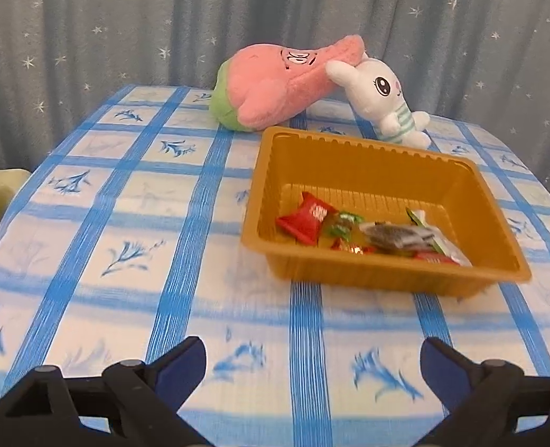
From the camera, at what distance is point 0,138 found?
0.880 meters

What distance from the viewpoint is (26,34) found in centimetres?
66.8

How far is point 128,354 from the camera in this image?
0.286 m

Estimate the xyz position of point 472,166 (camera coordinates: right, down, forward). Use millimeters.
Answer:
(247, -76, 451)

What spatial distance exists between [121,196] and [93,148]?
142 mm

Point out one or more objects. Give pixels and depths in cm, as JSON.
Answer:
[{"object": "orange plastic tray", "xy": [367, 145], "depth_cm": 45.8}, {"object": "pink plush", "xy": [282, 87], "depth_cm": 53.6}, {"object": "red packet", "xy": [305, 220], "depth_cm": 40.5}, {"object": "green-wrapped candy", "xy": [342, 225], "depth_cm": 41.3}, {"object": "white rabbit plush", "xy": [385, 98], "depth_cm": 52.5}]

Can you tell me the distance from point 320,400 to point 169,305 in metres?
0.151

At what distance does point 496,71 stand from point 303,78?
0.530 m

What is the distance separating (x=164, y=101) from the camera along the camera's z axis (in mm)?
686

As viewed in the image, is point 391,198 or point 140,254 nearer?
point 140,254

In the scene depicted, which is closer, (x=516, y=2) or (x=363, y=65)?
(x=363, y=65)

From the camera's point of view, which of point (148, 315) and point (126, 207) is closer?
point (148, 315)

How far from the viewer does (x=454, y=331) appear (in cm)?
33.2

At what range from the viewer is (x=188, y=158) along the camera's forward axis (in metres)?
0.523

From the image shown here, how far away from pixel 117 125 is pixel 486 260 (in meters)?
0.562

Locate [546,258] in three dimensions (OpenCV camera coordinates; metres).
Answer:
(0.355, 0.042, 0.428)

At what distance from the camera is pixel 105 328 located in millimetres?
301

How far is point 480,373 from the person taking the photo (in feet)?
0.290
